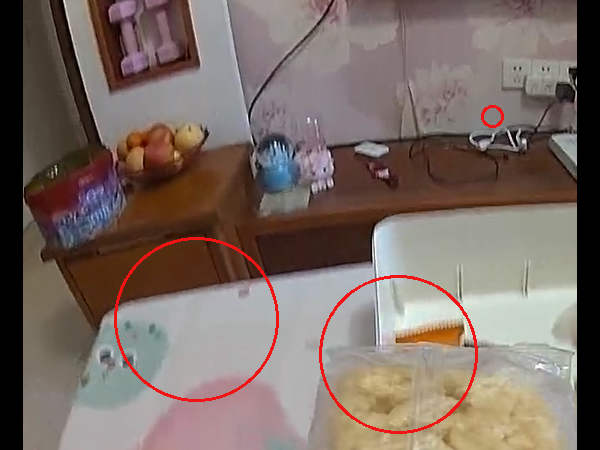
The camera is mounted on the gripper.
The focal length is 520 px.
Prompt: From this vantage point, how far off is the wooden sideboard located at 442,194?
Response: Depth: 1.21 m.

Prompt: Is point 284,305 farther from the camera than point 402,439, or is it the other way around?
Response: Point 284,305, it's more distant.

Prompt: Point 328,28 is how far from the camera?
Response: 1.39 m or so.

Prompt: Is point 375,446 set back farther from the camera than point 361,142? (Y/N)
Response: N.

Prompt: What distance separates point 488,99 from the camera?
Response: Estimated at 1.44 m.

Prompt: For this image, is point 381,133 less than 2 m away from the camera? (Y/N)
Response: Y.

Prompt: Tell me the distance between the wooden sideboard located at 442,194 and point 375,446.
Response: I'd say 1.17 m.

